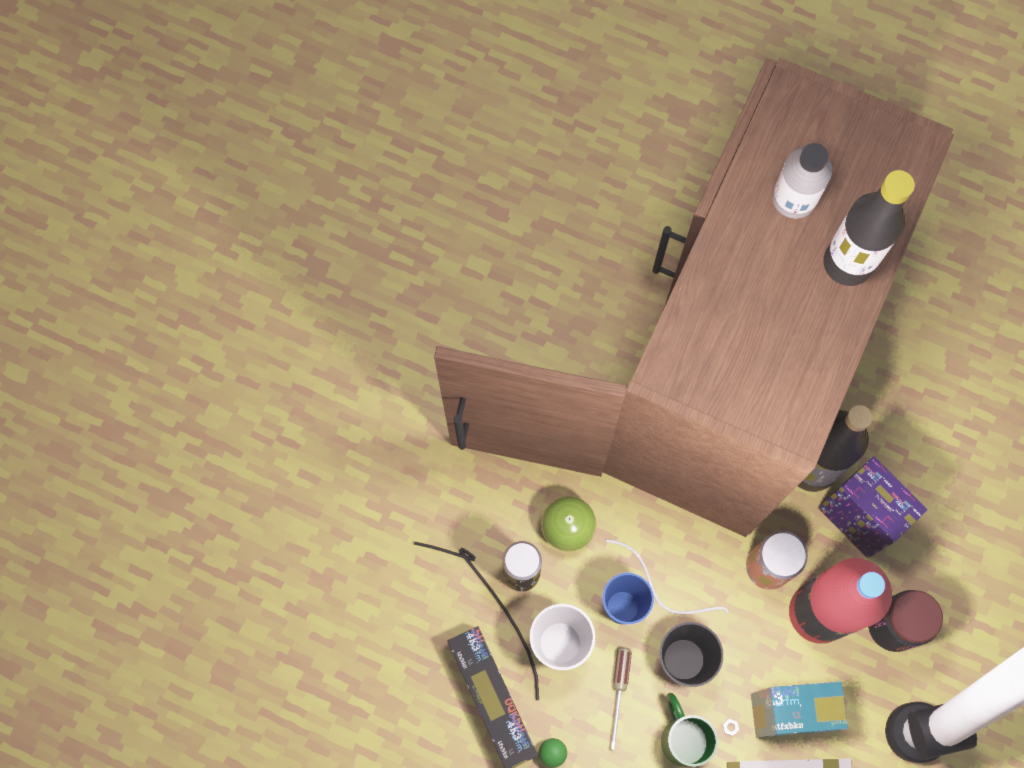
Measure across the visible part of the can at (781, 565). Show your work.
Actual size ≈ 6.4 cm
Endpoints: (759, 543), (793, 577)
Size in pixels = √((793 − 759)² + (577 − 543)²) = 48 px
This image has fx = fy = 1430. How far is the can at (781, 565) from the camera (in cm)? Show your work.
Depth = focal length × actual size ÷ size in pixels = 1430 × 6.4 ÷ 48 = 190.7 cm
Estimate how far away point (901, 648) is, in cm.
196.8
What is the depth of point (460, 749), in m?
1.991
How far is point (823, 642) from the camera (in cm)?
200.9
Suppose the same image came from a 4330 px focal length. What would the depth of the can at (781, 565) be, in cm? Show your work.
Depth = focal length × actual size ÷ size in pixels = 4330 × 6.4 ÷ 48 = 577.3 cm
